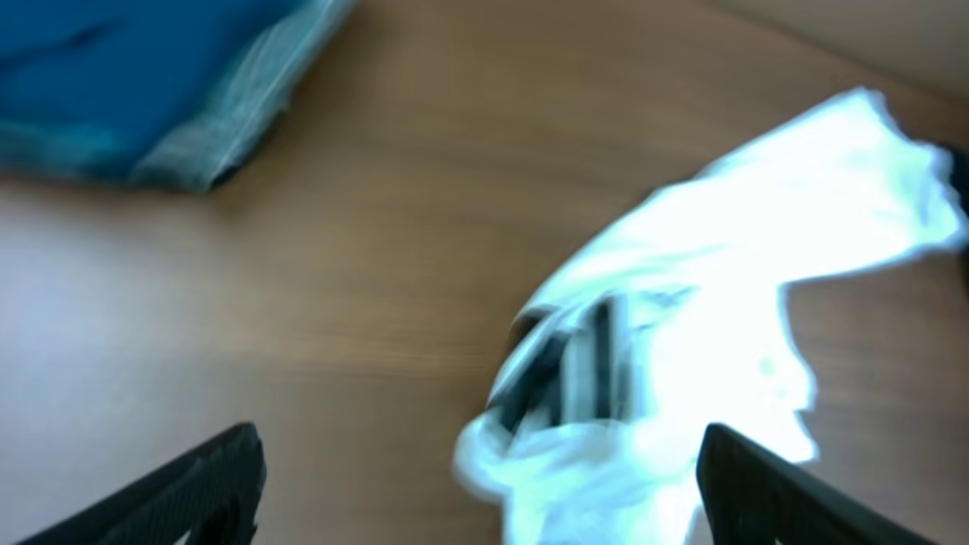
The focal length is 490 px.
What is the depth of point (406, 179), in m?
0.330
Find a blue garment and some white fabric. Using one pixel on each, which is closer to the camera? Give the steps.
Blue garment: at (112, 62), depth ≈ 19.4 cm
White fabric: at (825, 202), depth ≈ 47.3 cm
Depths: 19.4 < 47.3
Closer to the camera: blue garment
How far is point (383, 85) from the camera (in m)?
0.340
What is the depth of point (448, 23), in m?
0.370
